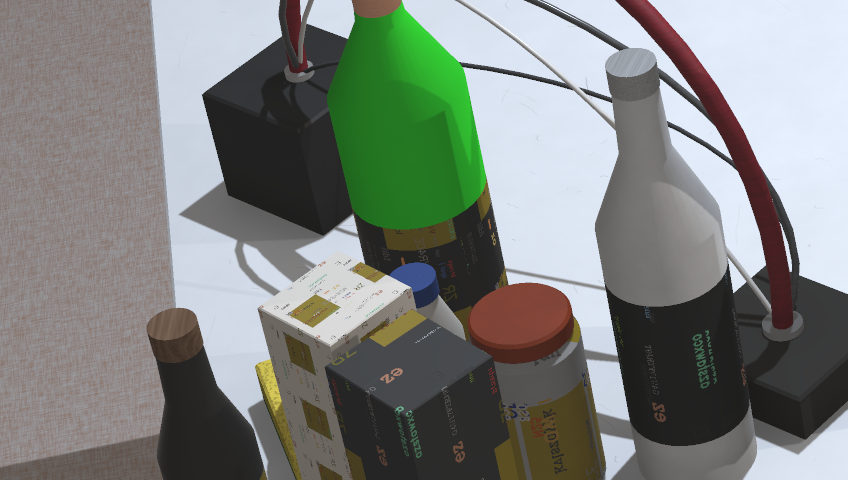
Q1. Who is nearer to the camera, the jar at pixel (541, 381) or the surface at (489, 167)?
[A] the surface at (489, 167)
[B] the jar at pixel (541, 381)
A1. B

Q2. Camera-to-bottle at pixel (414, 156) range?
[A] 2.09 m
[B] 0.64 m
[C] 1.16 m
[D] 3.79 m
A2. A

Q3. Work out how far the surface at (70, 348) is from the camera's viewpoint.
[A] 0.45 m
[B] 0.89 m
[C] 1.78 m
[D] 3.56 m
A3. D

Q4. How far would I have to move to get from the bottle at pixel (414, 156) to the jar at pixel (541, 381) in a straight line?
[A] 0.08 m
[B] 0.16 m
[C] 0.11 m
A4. B

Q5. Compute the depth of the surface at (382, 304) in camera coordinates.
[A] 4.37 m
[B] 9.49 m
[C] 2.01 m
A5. C

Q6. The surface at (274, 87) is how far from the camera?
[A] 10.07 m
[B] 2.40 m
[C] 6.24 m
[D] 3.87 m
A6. B

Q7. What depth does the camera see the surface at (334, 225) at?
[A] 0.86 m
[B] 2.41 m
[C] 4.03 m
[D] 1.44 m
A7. B

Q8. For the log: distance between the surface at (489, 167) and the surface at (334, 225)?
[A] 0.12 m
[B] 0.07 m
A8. A

